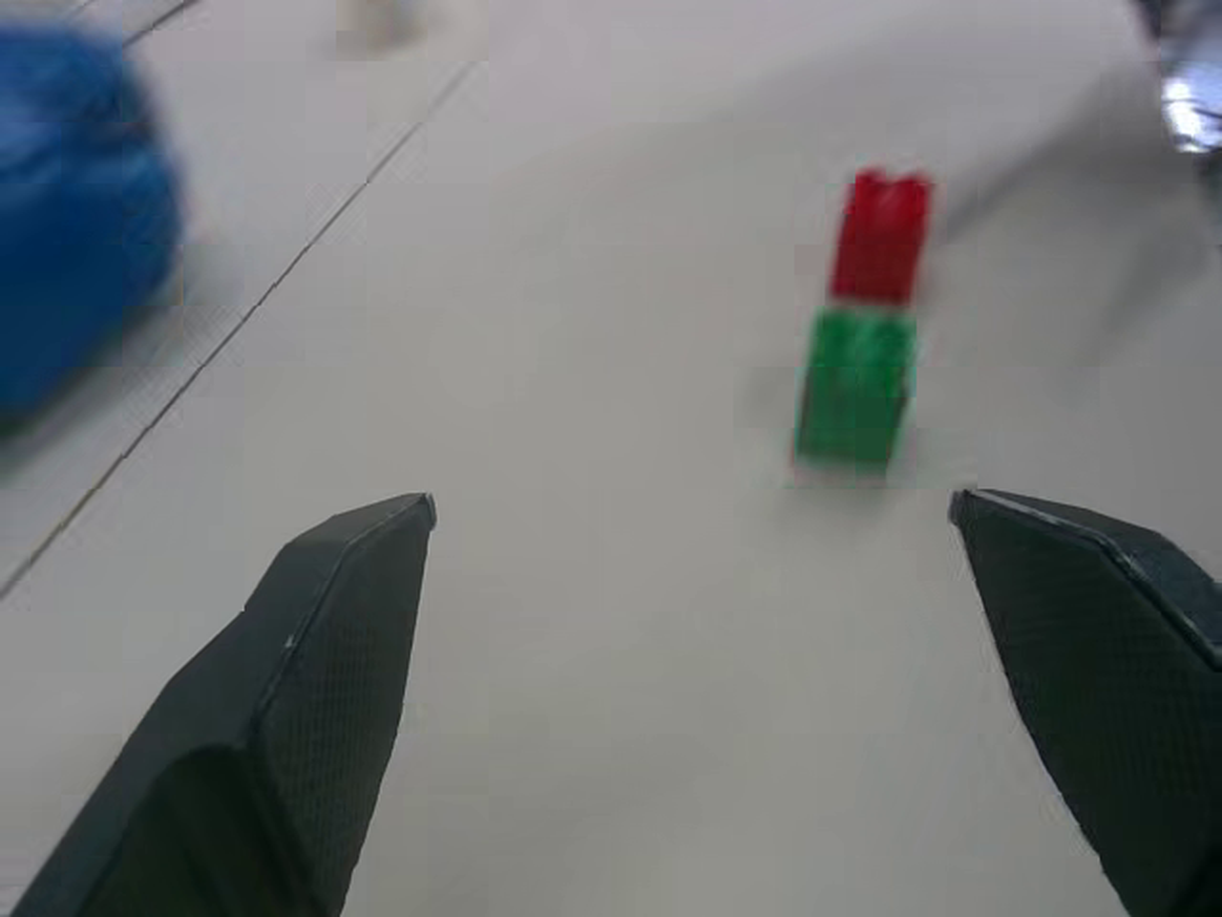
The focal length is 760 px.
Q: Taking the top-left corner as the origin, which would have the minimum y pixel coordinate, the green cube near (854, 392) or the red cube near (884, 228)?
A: the red cube
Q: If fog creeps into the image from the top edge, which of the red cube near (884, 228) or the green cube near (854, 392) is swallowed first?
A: the red cube
